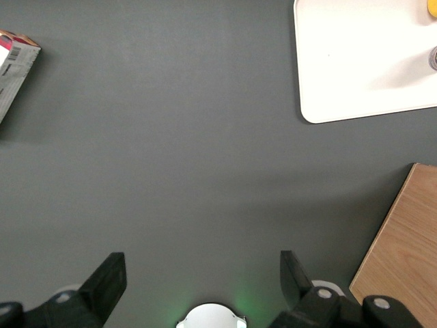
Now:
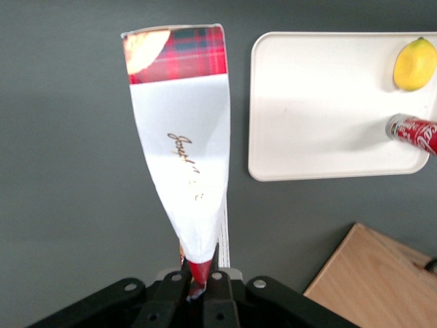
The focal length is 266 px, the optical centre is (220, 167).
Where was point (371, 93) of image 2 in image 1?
[408, 29]
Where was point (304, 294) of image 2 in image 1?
[371, 247]
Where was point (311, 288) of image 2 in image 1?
[377, 238]
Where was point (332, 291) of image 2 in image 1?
[401, 230]
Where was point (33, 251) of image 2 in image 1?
[119, 209]
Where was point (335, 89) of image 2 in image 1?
[372, 30]
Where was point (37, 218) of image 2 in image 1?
[122, 177]
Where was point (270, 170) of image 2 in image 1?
[321, 114]
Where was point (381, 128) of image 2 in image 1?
[424, 60]
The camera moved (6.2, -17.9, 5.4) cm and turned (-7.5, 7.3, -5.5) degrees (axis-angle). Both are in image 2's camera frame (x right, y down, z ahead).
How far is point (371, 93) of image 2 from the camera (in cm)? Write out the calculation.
In image 1: (408, 29)
Lens distortion: small
Corrected for the turn = (408, 29) rotated by (7.5, -7.3, 5.5) degrees = (386, 13)
Parallax in y = 13 - 93 = -80 px
Pixels from centre = 13 - 167 = -154 px
Depth = (focal length · move down - pixels from centre · move ahead) / parallax = (266 · (-17.9) - (-154) · 5.4) / (-80) = (-4761.4 - (-831.6)) / (-80) = -3929.8 / (-80) = 49.1 cm
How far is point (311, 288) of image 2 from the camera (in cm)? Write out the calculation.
In image 1: (377, 238)
Lens distortion: small
Corrected for the turn = (377, 238) rotated by (7.5, -7.3, 5.5) degrees = (326, 210)
Parallax in y = 210 - 288 = -78 px
Pixels from centre = 210 - 167 = 43 px
Depth = (focal length · move down - pixels from centre · move ahead) / parallax = (266 · (-17.9) - 43 · 5.4) / (-78) = (-4761.4 - 232.2) / (-78) = -4993.6 / (-78) = 64.0 cm
